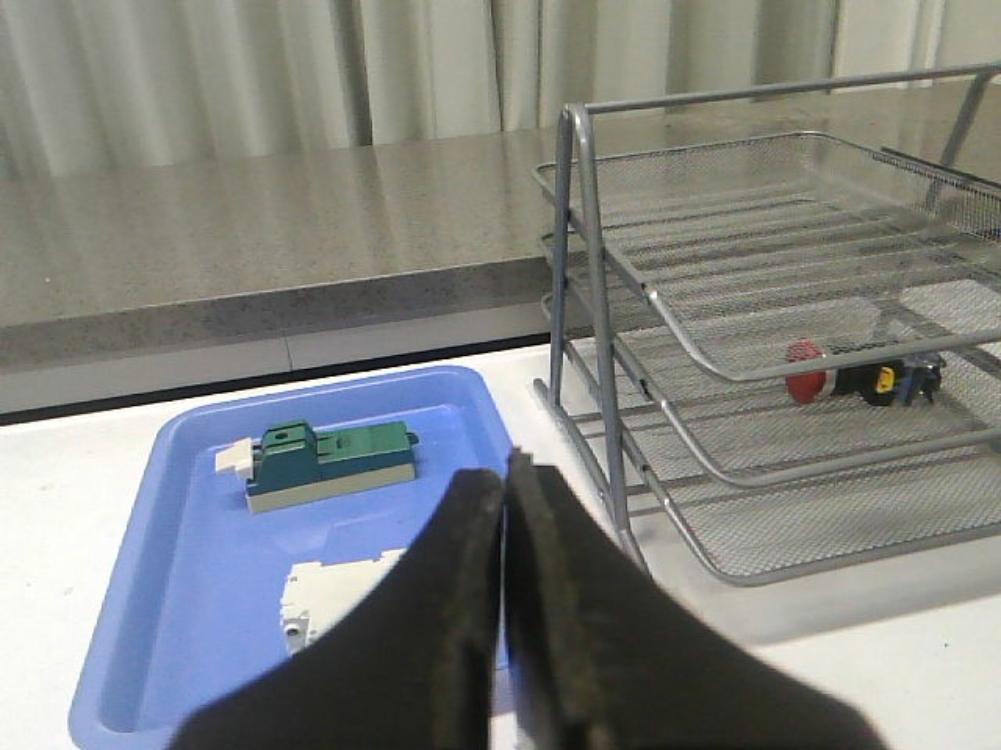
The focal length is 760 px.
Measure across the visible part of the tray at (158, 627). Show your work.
Actual span ≈ 33.5 cm
Edges: (84, 661), (430, 367)
Span in the image = sqrt((430 - 84)^2 + (661 - 367)^2) = 454 px
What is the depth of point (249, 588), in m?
0.484
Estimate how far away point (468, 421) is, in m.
0.626
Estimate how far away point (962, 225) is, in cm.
51.4
